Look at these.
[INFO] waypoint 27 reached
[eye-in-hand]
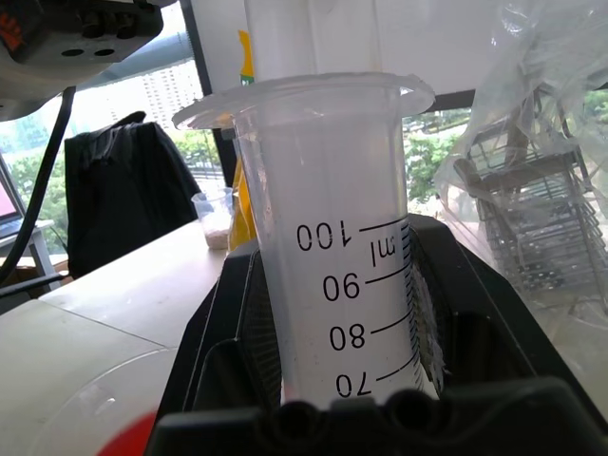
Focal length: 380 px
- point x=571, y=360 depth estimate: 11.0 inches
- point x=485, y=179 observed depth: 11.4 inches
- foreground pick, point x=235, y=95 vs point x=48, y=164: Point x=235, y=95
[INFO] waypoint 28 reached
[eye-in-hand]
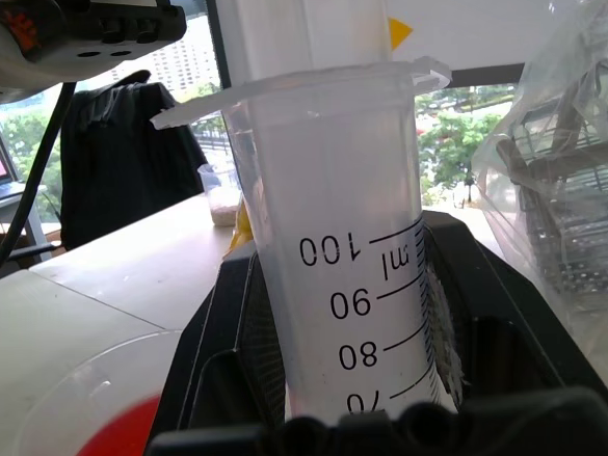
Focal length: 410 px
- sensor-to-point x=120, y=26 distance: 4.3 inches
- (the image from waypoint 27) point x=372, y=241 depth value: 2.9 inches
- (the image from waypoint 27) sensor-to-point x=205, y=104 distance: 2.9 inches
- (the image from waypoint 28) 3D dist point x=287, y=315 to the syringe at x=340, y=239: 0.8 inches
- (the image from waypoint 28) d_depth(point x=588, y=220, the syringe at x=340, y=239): 8.0 inches
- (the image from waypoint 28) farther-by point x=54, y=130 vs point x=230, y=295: 5.1 inches
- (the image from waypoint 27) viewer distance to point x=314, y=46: 2.9 inches
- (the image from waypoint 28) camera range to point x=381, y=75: 2.7 inches
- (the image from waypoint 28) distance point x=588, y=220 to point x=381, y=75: 10.8 inches
